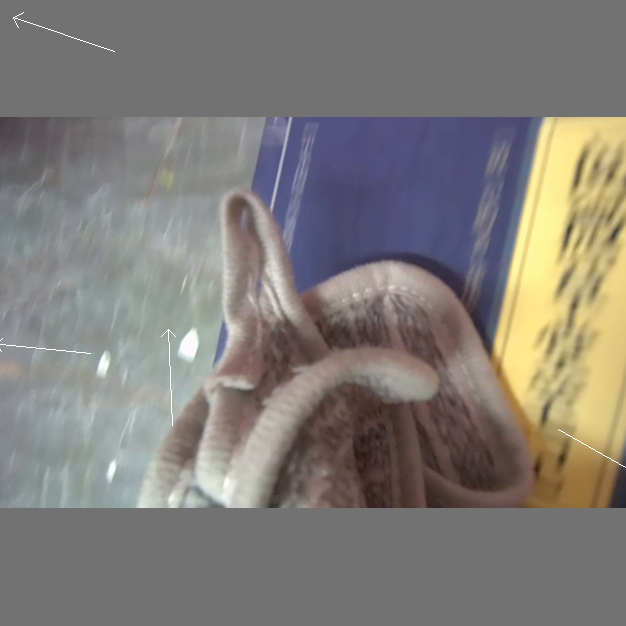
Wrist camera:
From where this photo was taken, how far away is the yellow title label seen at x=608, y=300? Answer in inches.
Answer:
~2.7 inches
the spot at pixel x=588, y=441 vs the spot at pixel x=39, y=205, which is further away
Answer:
The spot at pixel x=39, y=205
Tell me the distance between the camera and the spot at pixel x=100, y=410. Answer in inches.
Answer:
~6.1 inches
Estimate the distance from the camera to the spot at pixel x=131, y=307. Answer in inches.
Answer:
~6.2 inches
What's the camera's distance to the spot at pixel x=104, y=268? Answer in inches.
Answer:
~6.6 inches
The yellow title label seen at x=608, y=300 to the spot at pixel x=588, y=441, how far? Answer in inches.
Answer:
~1.1 inches
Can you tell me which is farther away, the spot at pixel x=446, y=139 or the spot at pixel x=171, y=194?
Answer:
The spot at pixel x=171, y=194
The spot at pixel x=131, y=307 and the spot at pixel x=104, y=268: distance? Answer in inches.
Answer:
~1.0 inches
